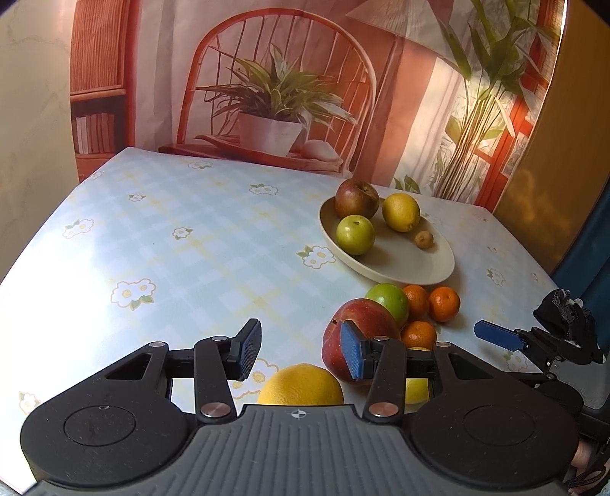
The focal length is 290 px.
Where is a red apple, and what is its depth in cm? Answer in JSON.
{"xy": [357, 197], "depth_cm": 35.5}
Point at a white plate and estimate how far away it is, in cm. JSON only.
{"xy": [395, 260], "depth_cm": 35.2}
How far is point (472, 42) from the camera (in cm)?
42.7
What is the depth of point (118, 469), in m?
0.035
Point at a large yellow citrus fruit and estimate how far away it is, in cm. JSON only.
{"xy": [304, 384], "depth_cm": 15.9}
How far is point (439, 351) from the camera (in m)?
0.087
